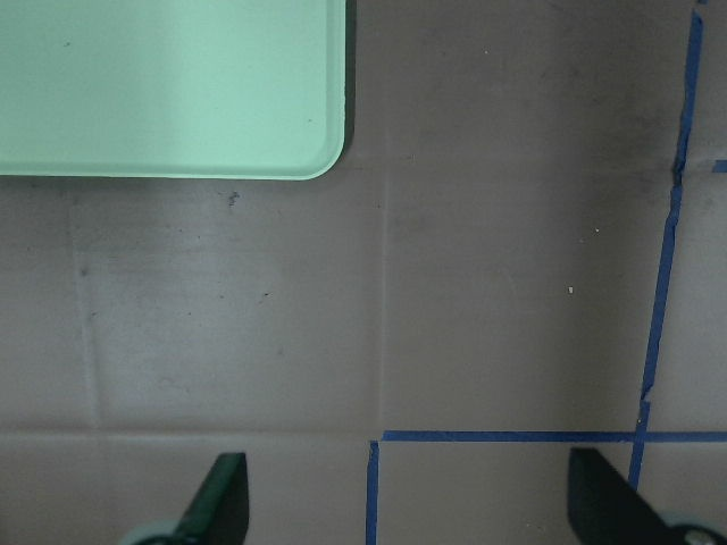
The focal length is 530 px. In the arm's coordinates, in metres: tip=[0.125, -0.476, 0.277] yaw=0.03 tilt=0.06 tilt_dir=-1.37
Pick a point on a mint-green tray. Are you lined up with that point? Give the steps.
Mint-green tray: pixel (119, 87)
Where the gripper would land: (379, 290)
Gap right in the image ≈ -0.191 m
Gap up in the image ≈ 0.162 m
Image right, in the arm's axes = (cos(yaw), sin(yaw)) = (cos(0.03), sin(0.03)) = (1.000, 0.030)
Image up, in the arm's axes = (-sin(yaw), cos(yaw)) = (-0.030, 1.000)
Move = gap right · image right + gap up · image up = -0.191 · (1.000, 0.030) + 0.162 · (-0.030, 1.000) = (-0.196, 0.156) m
Target = tip + move = (0.125, -0.476) + (-0.196, 0.156) = (-0.071, -0.320) m
Distance to move = √((-0.196)² + 0.156²) = 0.251 m
Lined up (within 0.02 m)? 0.251 ≥ 0.02, so no
